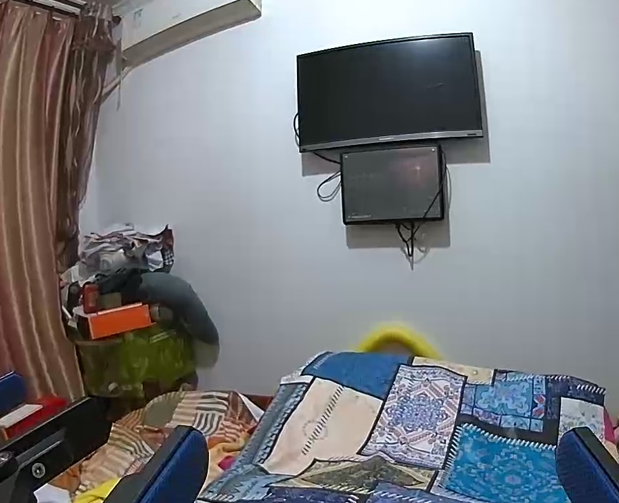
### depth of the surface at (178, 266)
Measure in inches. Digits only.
82.4

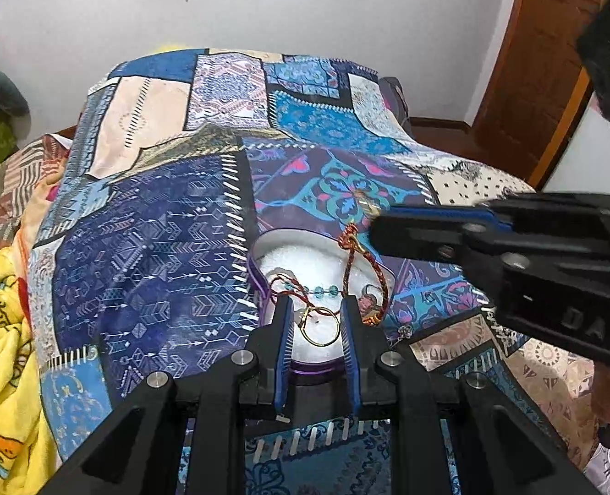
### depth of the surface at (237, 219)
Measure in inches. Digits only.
9.2

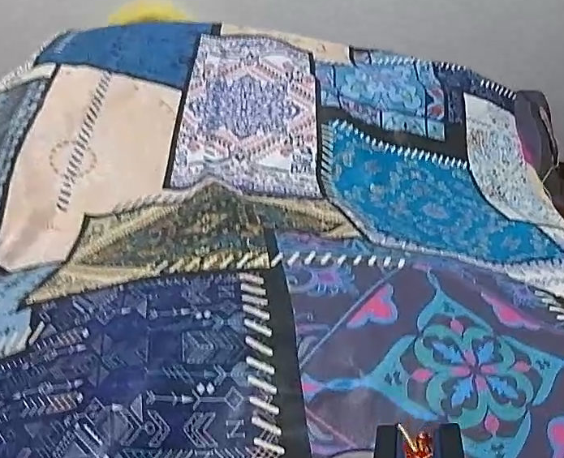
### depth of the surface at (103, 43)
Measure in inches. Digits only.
24.5

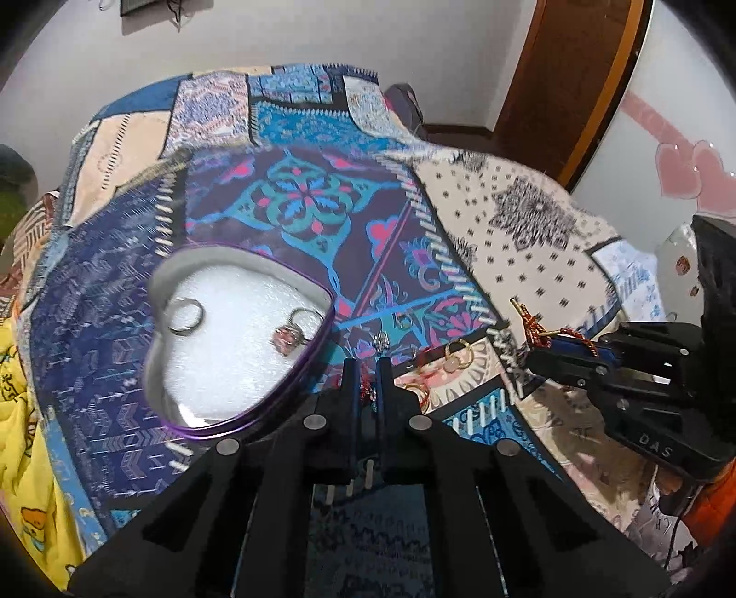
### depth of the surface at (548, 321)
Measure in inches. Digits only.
7.1

